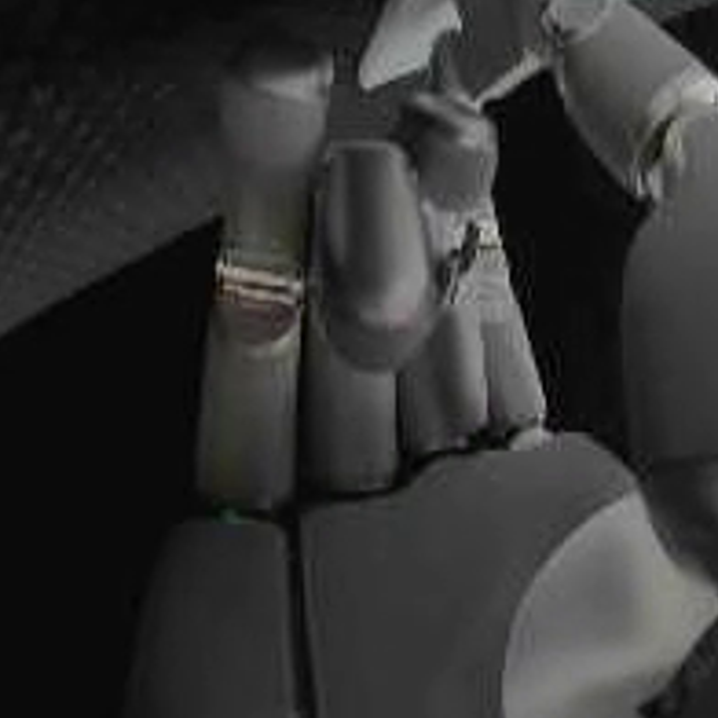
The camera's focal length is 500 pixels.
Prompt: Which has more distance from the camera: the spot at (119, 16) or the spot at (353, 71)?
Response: The spot at (353, 71).

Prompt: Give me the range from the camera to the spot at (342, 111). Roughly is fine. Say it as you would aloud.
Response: Twenty centimetres.

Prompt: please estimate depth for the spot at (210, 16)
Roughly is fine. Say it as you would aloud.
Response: Nine centimetres.

